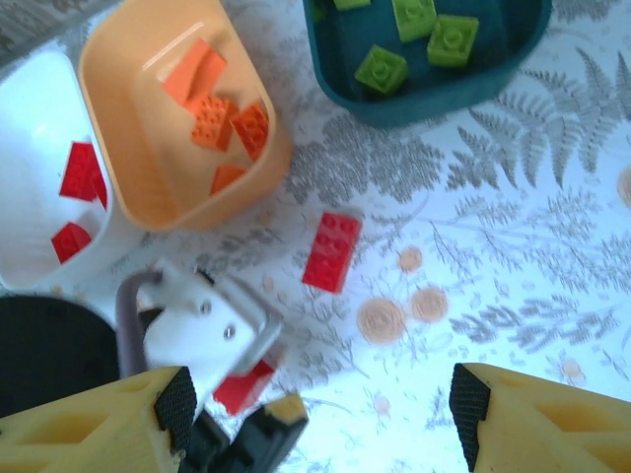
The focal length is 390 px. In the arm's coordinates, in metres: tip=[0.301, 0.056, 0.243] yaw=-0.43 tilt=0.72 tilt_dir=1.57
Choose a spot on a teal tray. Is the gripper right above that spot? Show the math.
Teal tray: pixel (434, 99)
Going straight down, the gripper lands at: (419, 334)
Gap right in the picture ≈ 0.027 m
Gap up in the picture ≈ 0.166 m
Picture right, in the arm's axes = (cos(yaw), sin(yaw)) = (cos(-0.43), sin(-0.43)) = (0.909, -0.417)
Picture up, in the arm's axes = (-sin(yaw), cos(yaw)) = (0.417, 0.909)
Move = gap right × picture right + gap up × picture up = 0.027 × (0.909, -0.417) + 0.166 × (0.417, 0.909) = (0.094, 0.140) m
New position = tip + move = (0.301, 0.056) + (0.094, 0.140) = (0.395, 0.196) m
Length of the move = √(0.094² + 0.140²) = 0.169 m
Lined up (within 0.02 m)? 0.169 ≥ 0.02, so no
